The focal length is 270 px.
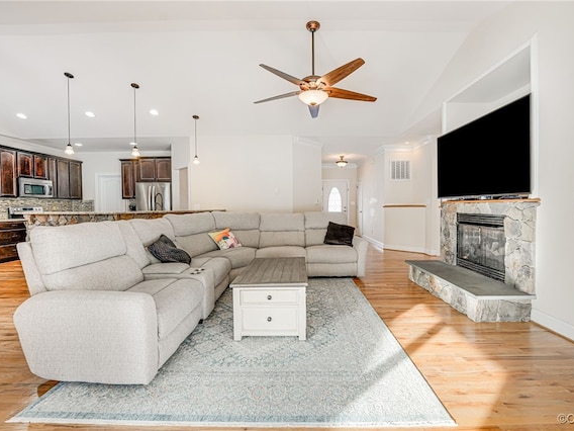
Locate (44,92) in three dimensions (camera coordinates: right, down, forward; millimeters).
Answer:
(-4404, -2240, 5132)

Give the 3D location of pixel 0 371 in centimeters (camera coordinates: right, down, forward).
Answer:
(-203, 111, 201)

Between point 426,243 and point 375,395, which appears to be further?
point 426,243

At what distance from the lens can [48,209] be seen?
6.91m

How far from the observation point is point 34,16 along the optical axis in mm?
3005

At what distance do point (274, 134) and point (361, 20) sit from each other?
11.0ft

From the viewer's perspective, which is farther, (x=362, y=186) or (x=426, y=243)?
(x=362, y=186)

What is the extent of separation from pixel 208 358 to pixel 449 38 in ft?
16.0

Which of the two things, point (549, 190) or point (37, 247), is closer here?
point (37, 247)

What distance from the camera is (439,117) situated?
4.66 metres

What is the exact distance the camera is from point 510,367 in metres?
1.84

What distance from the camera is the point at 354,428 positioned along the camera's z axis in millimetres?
1390

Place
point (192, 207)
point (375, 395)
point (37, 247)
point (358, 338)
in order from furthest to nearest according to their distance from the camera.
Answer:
1. point (192, 207)
2. point (358, 338)
3. point (37, 247)
4. point (375, 395)

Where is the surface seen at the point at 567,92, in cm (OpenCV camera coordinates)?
(240, -105, 223)

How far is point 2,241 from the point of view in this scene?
18.7 ft

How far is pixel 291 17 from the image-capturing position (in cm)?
304

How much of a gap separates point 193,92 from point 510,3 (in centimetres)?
469

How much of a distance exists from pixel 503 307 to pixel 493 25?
3.11 metres

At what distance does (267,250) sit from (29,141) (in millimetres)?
6475

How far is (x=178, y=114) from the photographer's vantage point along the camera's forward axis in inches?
224

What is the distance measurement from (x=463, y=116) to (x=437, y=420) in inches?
160

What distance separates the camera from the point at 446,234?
3.99 metres

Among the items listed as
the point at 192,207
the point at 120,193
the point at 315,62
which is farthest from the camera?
the point at 120,193
